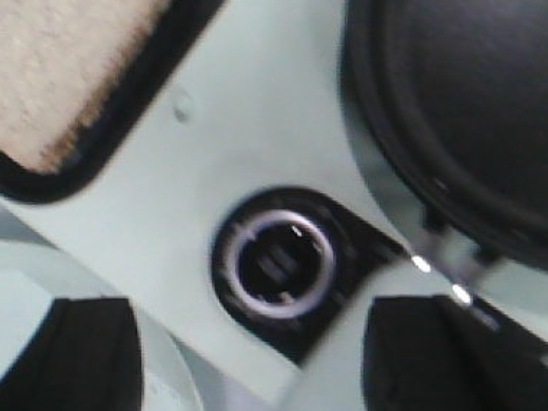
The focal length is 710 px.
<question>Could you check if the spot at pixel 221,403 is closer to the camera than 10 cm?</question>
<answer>No.</answer>
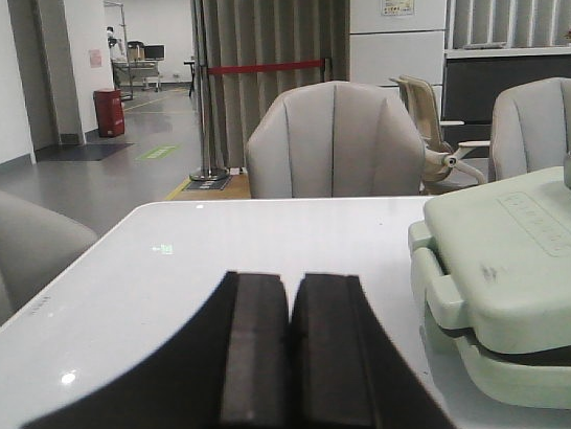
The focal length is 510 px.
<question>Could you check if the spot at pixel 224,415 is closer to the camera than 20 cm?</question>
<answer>Yes.</answer>
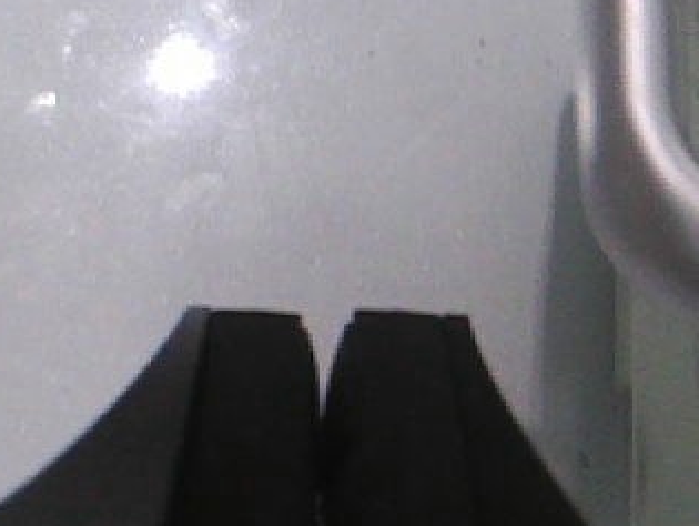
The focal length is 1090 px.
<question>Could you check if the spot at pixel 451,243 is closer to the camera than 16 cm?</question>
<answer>No.</answer>
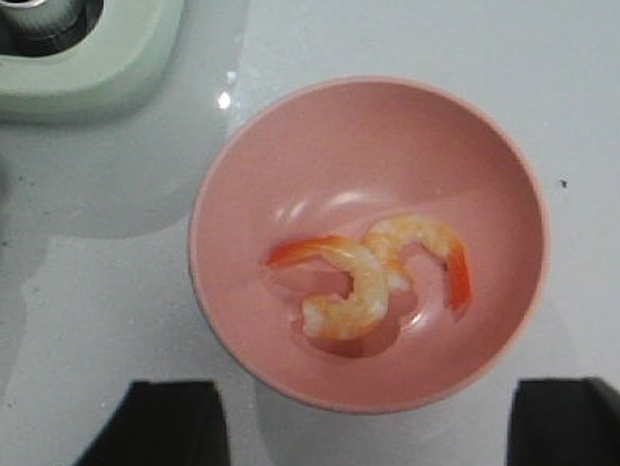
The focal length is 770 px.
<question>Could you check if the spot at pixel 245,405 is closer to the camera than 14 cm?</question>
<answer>No.</answer>
